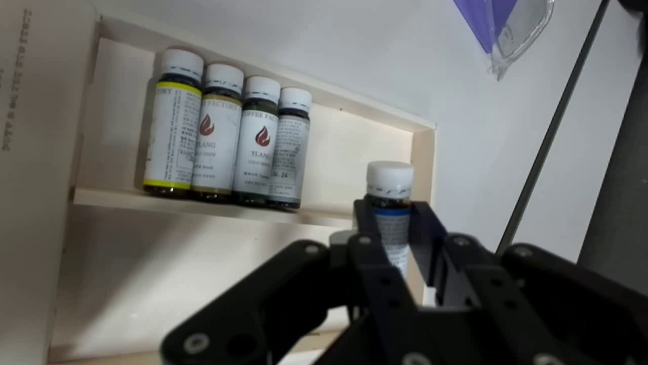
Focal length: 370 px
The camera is 23 centimeters above the table.
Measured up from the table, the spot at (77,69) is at 3 centimeters.
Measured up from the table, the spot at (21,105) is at 3 centimeters.
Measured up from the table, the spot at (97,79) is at 0 centimeters.
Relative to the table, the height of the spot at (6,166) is 3 centimeters.
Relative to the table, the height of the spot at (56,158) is 3 centimeters.
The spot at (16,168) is 3 centimeters above the table.
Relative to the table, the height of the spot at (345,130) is 0 centimeters.
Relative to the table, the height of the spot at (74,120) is 3 centimeters.
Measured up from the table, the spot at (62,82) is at 3 centimeters.
